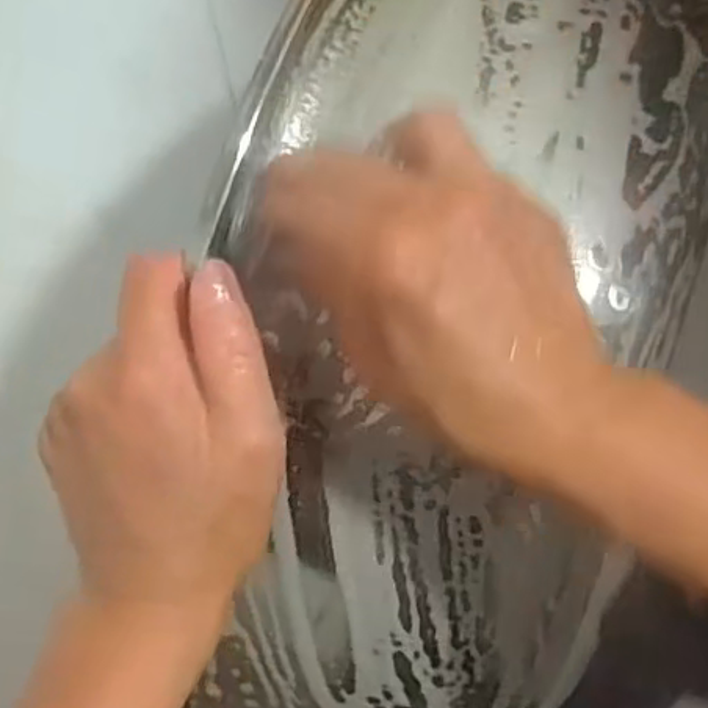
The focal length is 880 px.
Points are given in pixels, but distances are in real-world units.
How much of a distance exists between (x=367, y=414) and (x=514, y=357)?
8.8 centimetres

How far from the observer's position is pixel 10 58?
0.919m

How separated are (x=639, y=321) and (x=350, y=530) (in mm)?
137

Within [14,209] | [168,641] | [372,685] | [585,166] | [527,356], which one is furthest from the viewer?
[14,209]

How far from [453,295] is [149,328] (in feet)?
0.327

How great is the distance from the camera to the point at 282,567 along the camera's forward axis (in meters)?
0.349

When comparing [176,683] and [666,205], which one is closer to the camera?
[176,683]

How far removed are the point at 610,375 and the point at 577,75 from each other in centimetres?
14.5

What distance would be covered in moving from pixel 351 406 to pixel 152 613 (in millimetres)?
98

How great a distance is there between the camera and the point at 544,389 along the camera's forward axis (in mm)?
247

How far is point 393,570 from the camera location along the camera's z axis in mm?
338

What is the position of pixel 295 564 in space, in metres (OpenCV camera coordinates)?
(-0.022, 0.083, 0.347)

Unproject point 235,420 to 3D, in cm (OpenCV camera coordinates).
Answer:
(-3.6, 2.1, 27.4)

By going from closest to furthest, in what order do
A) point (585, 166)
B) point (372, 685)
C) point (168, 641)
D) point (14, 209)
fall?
1. point (168, 641)
2. point (585, 166)
3. point (372, 685)
4. point (14, 209)

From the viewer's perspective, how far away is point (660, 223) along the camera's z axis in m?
0.333

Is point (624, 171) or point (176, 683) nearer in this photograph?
point (176, 683)

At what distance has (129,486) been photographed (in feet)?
0.900

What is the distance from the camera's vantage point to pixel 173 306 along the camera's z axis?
11.31 inches

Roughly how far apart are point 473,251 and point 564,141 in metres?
0.105

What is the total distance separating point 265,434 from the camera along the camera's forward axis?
0.909ft

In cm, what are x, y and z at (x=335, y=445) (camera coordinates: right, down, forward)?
(-0.6, 3.4, 32.8)

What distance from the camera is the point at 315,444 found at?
1.082ft

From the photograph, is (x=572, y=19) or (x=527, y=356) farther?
(x=572, y=19)
